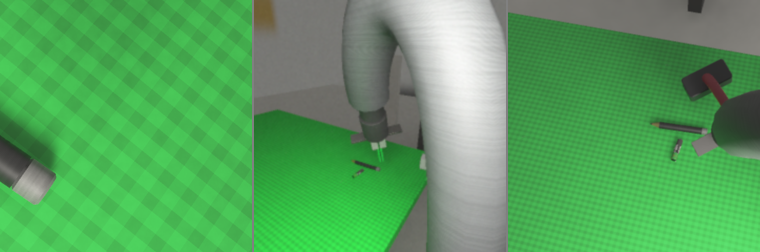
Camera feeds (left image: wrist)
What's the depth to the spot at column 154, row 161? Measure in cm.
24.0
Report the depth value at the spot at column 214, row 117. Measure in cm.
25.1
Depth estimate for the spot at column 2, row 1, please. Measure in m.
0.239
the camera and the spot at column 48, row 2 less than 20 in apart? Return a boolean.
true
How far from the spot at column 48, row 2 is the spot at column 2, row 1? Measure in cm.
1.7
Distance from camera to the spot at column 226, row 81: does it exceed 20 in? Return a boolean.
false
